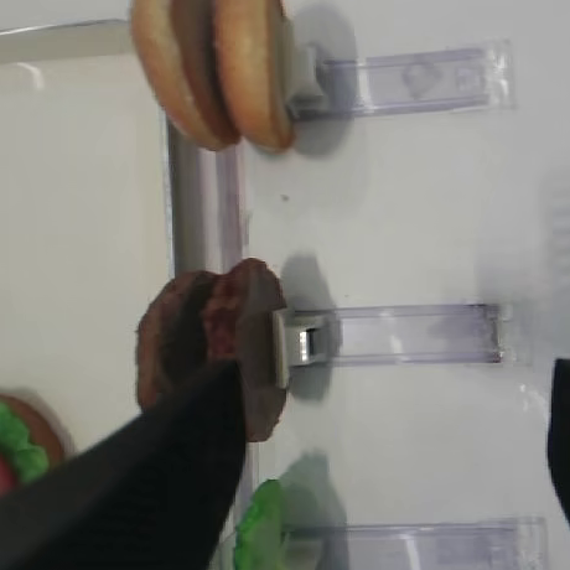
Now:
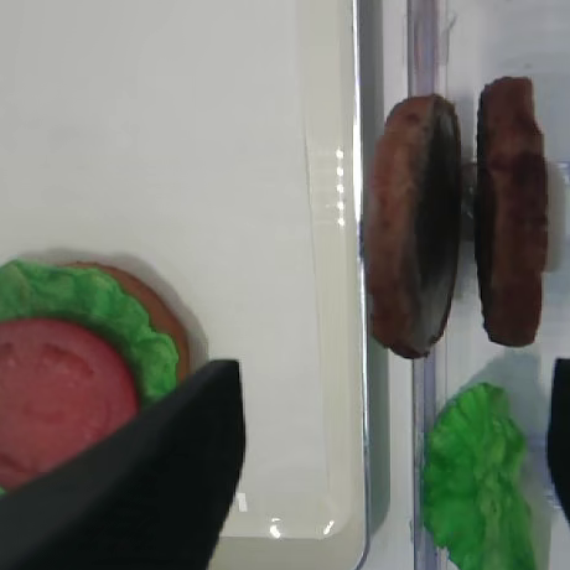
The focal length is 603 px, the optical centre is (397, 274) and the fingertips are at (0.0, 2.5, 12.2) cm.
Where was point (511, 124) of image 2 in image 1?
[220, 291]
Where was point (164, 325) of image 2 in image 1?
[42, 440]
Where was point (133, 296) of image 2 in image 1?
[19, 418]
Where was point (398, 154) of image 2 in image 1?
[154, 311]
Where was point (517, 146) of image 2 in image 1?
[217, 305]
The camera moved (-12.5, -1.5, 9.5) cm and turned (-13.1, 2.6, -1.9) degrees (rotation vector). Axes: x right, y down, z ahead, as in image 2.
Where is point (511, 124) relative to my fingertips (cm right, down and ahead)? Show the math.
Same point in image 1: (220, 291)
Lens distortion: small
With the camera's turn undone = (220, 291) rotated by (13.1, -2.6, 1.9) degrees = (187, 144)
Shift in x = 187 - 511 = -324 px
Pixels from centre = 187 - 397 = -210 px
Depth = (focal length · move right - pixels from centre · move ahead) / shift = (603 · (-12.5) - (-210) · 9.5) / (-324) = (-7537.5 - (-1995)) / (-324) = -5542.5 / (-324) = 17.1 cm
Right of the camera = (x - centre x) · depth / focal length = (511 - 397) · 17.1 / 603 = 3.2 cm
Down from the camera = (y - centre y) · depth / focal length = (124 - 274) · 17.1 / 603 = -4.3 cm
Offset = (right, down, depth) - fingertips = (3.2, -4.3, 17.1) - (0.0, 2.5, 12.2) = (3.2, -6.8, 4.9) cm
Between the fingers? no
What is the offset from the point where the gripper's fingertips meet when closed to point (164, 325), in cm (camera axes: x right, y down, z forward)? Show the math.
Same point in image 1: (42, 440)
Lens distortion: small
With the camera's turn undone = (42, 440) rotated by (13.1, -2.6, 1.9) degrees = (14, 289)
Shift in x = 14 - 164 = -150 px
Pixels from centre = 14 - 397 = -383 px
Depth = (focal length · move right - pixels from centre · move ahead) / shift = (603 · (-12.5) - (-383) · 9.5) / (-150) = (-7537.5 - (-3638.5)) / (-150) = -3899 / (-150) = 26.0 cm
Right of the camera = (x - centre x) · depth / focal length = (164 - 397) · 26.0 / 603 = -10.0 cm
Down from the camera = (y - centre y) · depth / focal length = (325 - 274) · 26.0 / 603 = 2.2 cm
Offset = (right, down, depth) - fingertips = (-10.0, 2.2, 26.0) - (0.0, 2.5, 12.2) = (-10.0, -0.3, 13.8) cm
Between the fingers? no
